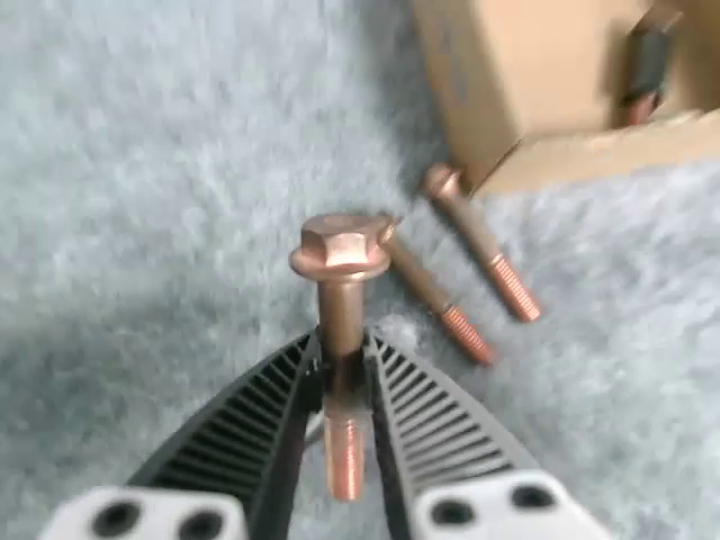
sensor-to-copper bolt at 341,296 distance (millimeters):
114
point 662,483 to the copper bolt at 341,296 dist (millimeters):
172
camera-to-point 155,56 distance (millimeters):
232
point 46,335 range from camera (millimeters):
190
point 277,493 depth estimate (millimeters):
87
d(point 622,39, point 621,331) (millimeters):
158
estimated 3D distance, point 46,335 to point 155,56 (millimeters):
131
